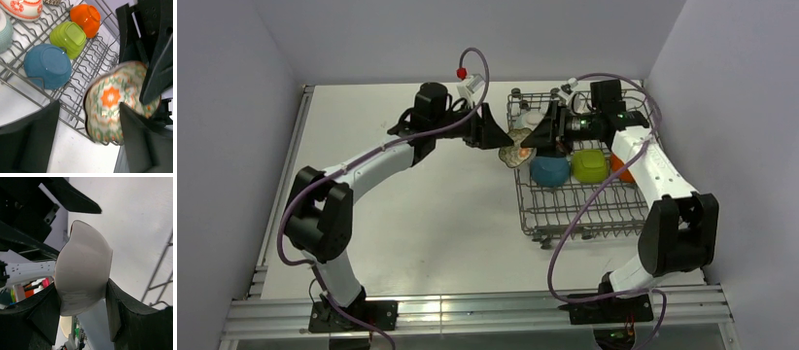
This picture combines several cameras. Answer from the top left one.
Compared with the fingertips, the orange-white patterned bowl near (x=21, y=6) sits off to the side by 16.3 cm left.
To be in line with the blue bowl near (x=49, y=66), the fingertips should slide 9.6 cm left.
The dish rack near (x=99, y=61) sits 36.7 cm from the gripper's fingertips.
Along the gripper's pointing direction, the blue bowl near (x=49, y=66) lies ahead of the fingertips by 14.7 cm.
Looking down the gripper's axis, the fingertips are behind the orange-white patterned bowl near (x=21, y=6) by 25.5 cm.
